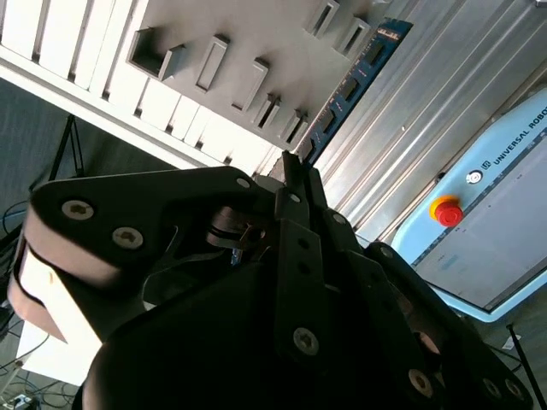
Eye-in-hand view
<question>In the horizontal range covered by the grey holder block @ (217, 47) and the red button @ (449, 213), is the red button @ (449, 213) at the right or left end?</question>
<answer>right</answer>
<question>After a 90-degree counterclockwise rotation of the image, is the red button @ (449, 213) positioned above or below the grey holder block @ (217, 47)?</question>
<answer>above</answer>
